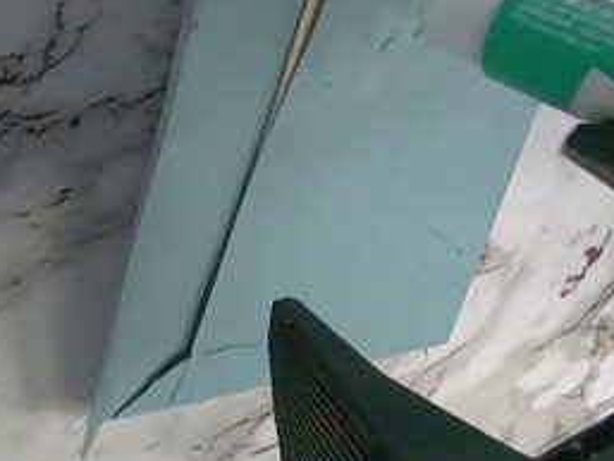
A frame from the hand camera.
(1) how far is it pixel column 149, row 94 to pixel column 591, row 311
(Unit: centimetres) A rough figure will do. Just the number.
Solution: 21
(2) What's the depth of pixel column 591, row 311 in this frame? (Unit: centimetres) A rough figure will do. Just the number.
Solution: 33
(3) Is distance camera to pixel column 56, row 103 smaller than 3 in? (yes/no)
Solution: No
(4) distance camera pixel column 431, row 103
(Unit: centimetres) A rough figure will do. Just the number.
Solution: 22
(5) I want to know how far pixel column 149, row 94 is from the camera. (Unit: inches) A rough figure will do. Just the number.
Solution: 7
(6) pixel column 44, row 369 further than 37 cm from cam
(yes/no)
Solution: No
